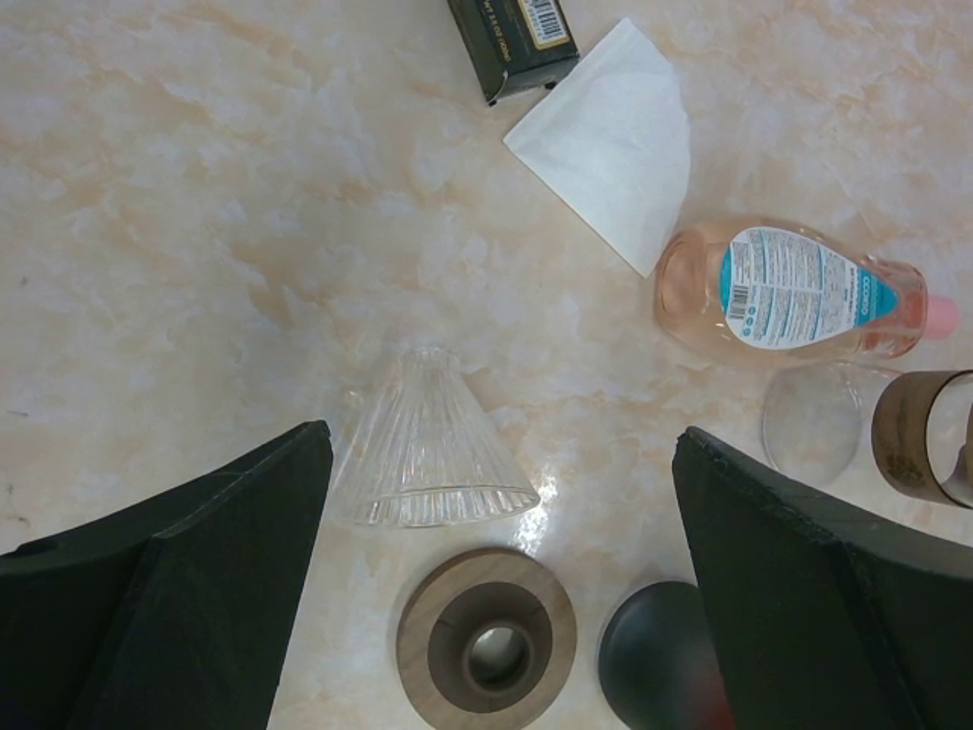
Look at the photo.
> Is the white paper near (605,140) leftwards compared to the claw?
no
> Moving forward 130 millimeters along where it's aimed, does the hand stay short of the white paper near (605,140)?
yes
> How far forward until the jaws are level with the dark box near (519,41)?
23.9 centimeters more.
